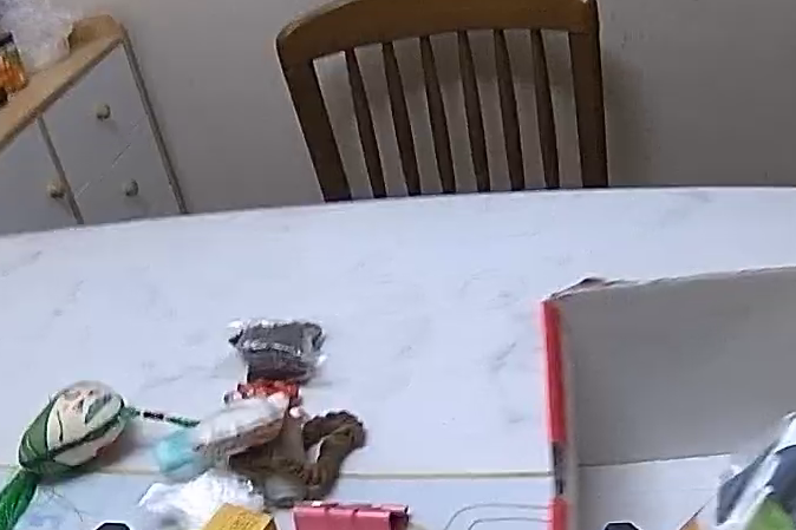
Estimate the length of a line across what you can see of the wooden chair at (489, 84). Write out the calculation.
Physical span ≈ 44.2 cm
Opposite edges: (288, 95), (603, 78)
Span in the image = sqrt((603 - 288)^2 + (95 - 78)^2) = 315 px
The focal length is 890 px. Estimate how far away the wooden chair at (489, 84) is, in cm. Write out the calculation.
Depth = focal length * physical span / span in the image = 890 * 44.2 / 315 = 124.9 cm
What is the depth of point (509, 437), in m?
0.48
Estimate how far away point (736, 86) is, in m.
1.23
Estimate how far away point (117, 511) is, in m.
0.49
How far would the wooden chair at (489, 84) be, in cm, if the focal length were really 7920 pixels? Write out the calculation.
Depth = focal length * physical span / span in the image = 7920 * 44.2 / 315 = 1111.3 cm
